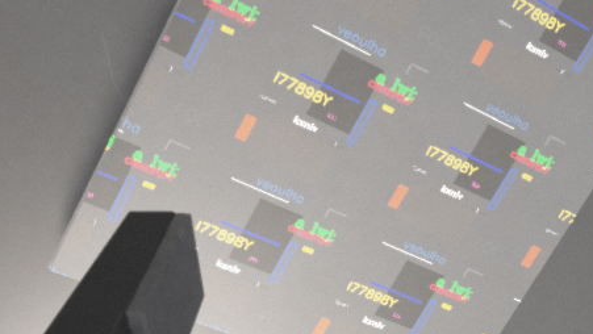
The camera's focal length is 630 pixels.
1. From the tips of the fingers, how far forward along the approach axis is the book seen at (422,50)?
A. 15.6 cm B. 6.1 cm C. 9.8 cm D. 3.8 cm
C
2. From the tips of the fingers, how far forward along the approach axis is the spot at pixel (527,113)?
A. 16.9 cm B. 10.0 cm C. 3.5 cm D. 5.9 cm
B
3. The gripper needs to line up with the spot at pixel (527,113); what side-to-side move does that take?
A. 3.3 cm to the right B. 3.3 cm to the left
A
